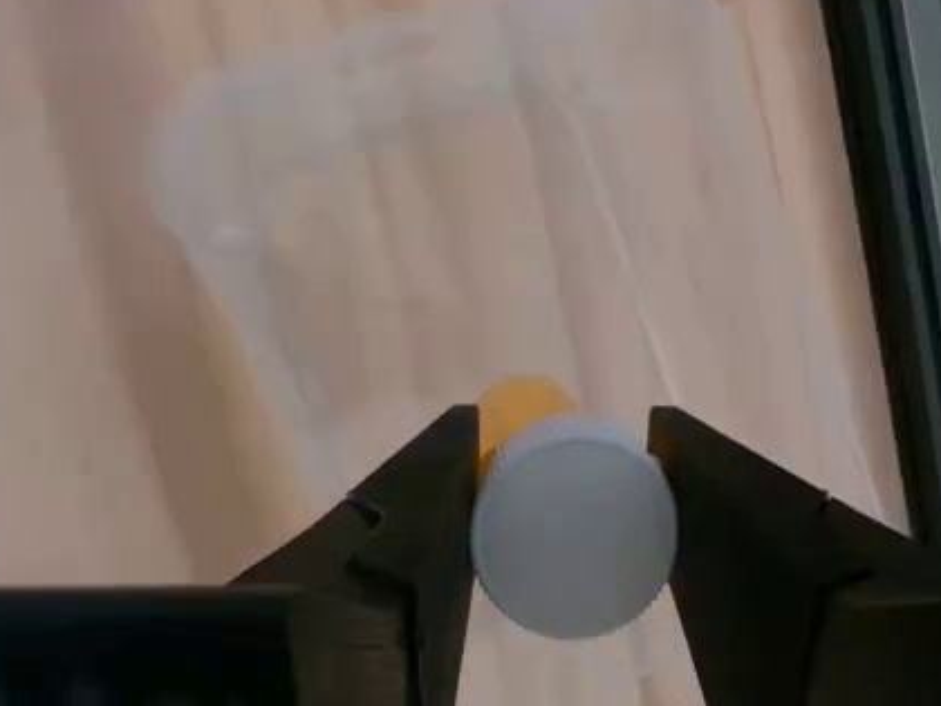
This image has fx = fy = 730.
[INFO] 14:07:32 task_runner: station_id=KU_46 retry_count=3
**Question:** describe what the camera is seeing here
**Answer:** A black two-finger gripper is around a round grey-capped item with some orange showing behind it, above a pale wood-grain surface with a clear plastic-looking item on it.

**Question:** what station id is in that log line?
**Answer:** KU_46

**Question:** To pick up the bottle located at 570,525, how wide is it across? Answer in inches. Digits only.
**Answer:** 1.0

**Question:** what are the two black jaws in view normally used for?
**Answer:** gripping and holding objects

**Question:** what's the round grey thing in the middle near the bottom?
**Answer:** looks like a bottle cap or lid

